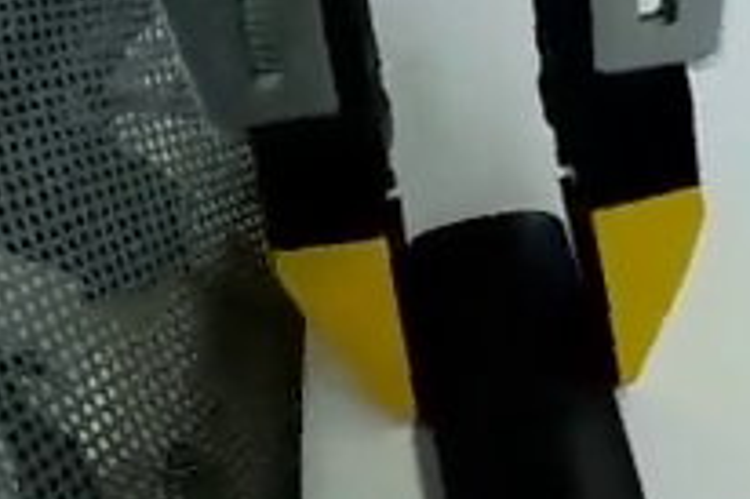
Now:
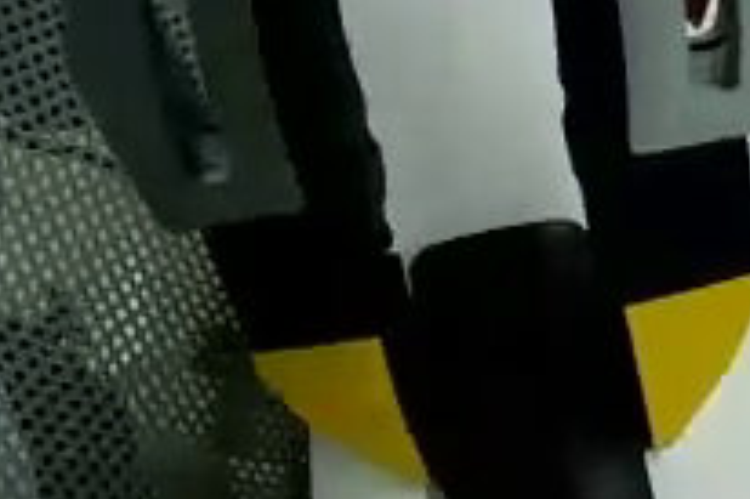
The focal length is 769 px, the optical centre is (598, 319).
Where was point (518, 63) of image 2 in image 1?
[503, 92]
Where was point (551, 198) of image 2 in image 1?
[522, 189]
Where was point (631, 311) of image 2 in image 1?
[598, 217]
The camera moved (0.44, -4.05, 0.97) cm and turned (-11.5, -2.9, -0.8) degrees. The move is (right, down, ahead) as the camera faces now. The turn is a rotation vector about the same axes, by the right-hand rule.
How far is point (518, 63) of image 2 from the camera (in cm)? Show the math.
In image 1: (503, 92)
Lens distortion: too large to triangulate
Depth by eye ≈ 18.1 cm
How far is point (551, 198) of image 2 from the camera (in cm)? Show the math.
In image 1: (522, 189)
Lens distortion: small
Without the rotation = (522, 189) rotated by (11.5, 2.9, 0.8) degrees = (561, 22)
Shift in y = 22 - 198 = -176 px
Pixels from centre = 22 - 319 = -297 px
Depth = (focal length × move down - pixels from centre × move ahead) / shift = (769 × (-4.05) - (-297) × 0.97) / (-176) = (-3114.45 - (-288.09)) / (-176) = -2826.36 / (-176) = 16.1 cm
